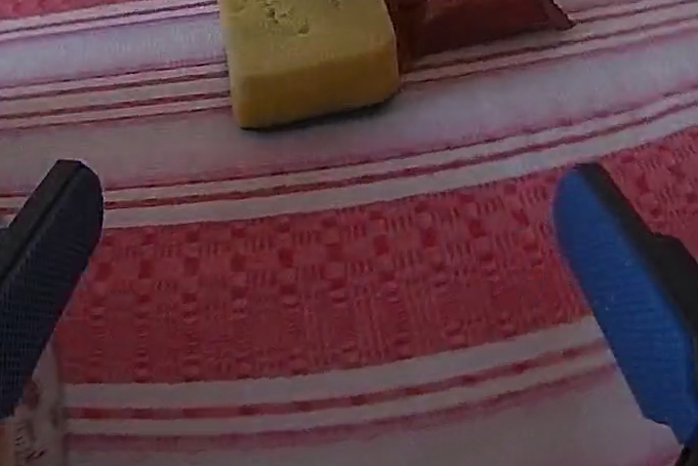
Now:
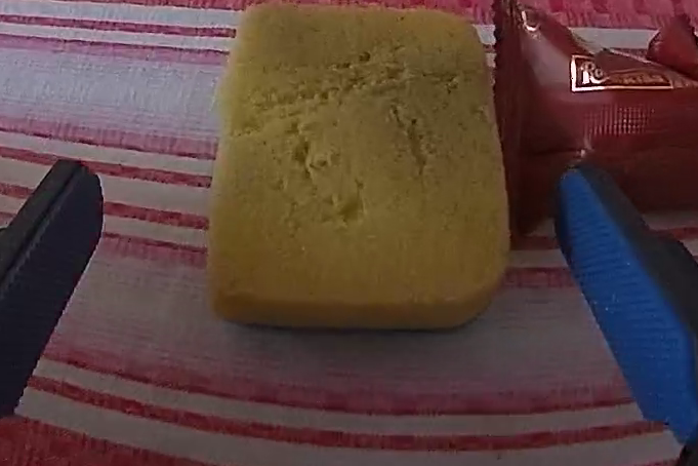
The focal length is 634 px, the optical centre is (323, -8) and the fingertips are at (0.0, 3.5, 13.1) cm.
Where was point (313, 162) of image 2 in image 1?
[279, 15]
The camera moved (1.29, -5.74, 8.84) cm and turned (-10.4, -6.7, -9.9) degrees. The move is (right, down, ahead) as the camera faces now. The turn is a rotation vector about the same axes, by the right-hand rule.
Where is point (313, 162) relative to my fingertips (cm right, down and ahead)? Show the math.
In image 1: (279, 15)
Lens distortion: small
With the camera's turn undone = (279, 15) rotated by (10.4, 6.7, 9.9) degrees = (360, -102)
Disparity in y = -102 - 162 = -264 px
Pixels from centre = -102 - (-8) = -94 px
Depth = (focal length * move down - pixels from centre * move ahead) / disparity = (634 * (-5.74) - (-94) * 8.84) / (-264) = (-3639.16 - (-830.96)) / (-264) = -2808.2 / (-264) = 10.6 cm
Right of the camera = (x - centre x) * depth / focal length = (313 - 323) * 10.6 / 634 = -0.2 cm
Down from the camera = (y - centre y) * depth / focal length = (162 - (-8)) * 10.6 / 634 = 2.8 cm
From the fingertips = (right, down, depth) - fingertips = (-0.2, 2.8, 10.6) - (0.0, 3.5, 13.1) = (-0.2, -0.7, -2.5) cm
Between the fingers? maybe
